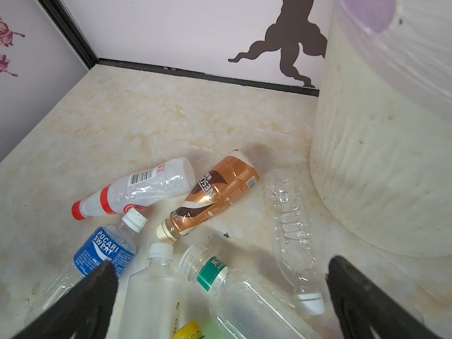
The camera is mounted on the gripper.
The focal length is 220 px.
Input: If you guide a person sharing the camera's view toward the cream bin at <408, 179> by clock directions, with 12 straight ahead, is it closer to 3 o'clock or 9 o'clock?
Output: 3 o'clock
Input: Is the claim 'the red-capped bottle at <135, 189> is not on the left side of the photo' correct?
Output: No
Input: Suppose a grasp at the current spot misses the red-capped bottle at <135, 189>. Seen from the camera, which side of the empty grasp is the red-capped bottle at <135, 189> on, right or left?
Output: Left
